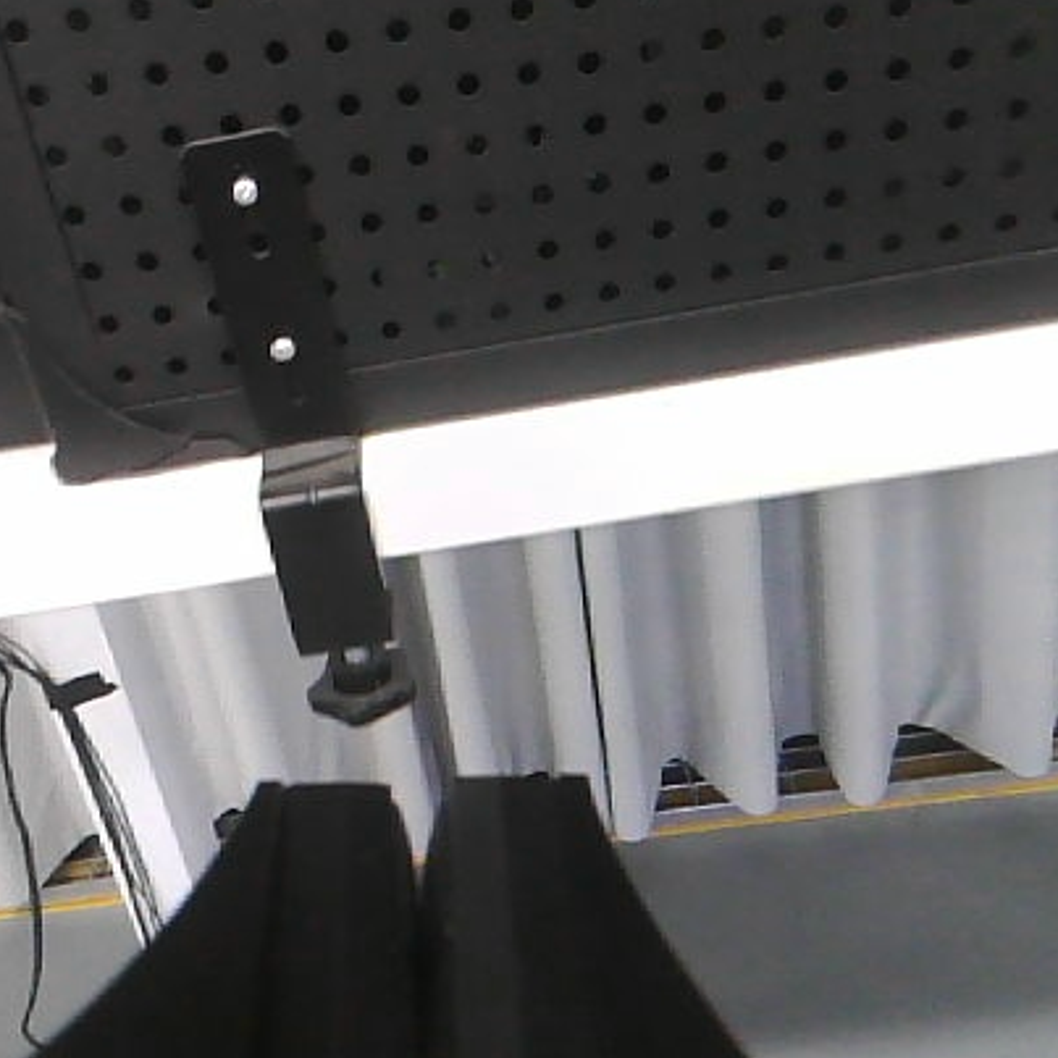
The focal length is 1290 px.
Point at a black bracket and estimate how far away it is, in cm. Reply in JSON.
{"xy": [242, 177], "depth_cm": 35.0}
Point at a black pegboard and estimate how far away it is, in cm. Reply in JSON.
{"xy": [550, 150], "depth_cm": 35.0}
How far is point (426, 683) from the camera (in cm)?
130.1
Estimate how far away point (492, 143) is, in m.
0.349
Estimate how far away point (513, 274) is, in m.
0.369
